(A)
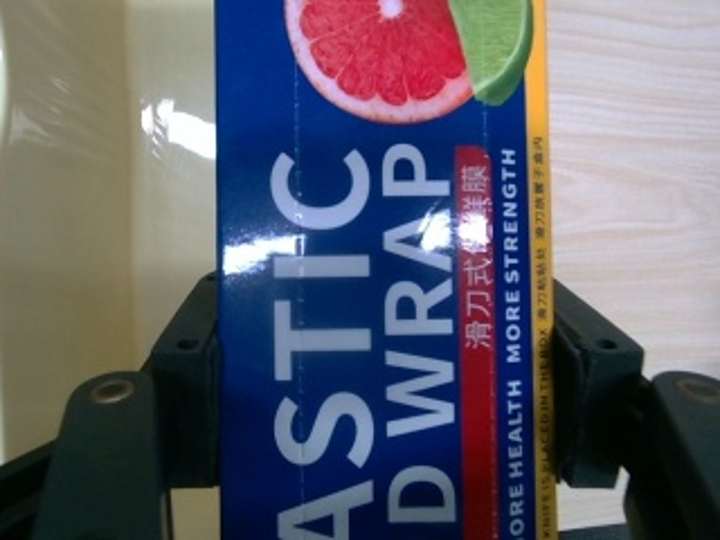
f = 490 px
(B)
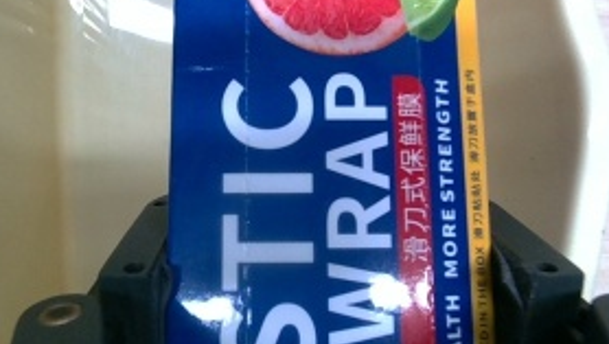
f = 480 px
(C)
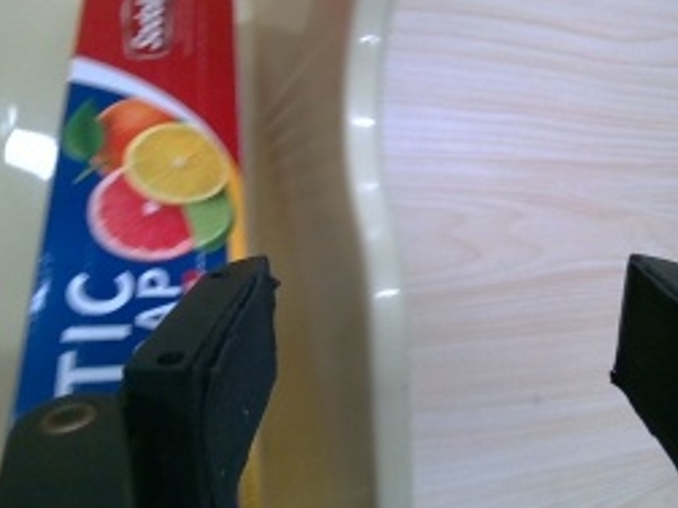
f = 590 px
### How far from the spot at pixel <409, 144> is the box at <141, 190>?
17.3 centimeters

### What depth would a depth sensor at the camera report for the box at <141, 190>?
16.9 centimeters

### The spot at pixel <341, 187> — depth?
15.7 centimeters

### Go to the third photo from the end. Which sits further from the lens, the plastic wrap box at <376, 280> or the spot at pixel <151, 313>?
The spot at pixel <151, 313>

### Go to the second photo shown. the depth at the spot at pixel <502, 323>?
7.9 centimeters

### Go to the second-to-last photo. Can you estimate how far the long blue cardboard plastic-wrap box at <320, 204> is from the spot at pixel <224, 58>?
3.0 centimeters

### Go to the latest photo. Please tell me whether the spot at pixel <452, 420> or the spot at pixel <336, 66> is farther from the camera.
The spot at pixel <452, 420>

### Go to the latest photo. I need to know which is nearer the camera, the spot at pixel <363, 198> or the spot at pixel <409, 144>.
The spot at pixel <363, 198>

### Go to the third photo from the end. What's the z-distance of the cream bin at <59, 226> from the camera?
17.6 centimeters

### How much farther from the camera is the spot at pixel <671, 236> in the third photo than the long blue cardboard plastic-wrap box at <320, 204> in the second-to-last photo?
28.1 centimeters

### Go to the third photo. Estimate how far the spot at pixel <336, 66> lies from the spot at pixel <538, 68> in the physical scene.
21.3 centimeters

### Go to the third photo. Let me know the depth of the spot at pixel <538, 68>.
33.0 centimeters

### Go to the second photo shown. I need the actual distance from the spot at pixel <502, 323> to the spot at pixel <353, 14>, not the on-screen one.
5.8 centimeters

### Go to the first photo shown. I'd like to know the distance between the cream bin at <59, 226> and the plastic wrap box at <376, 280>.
15.3 centimeters

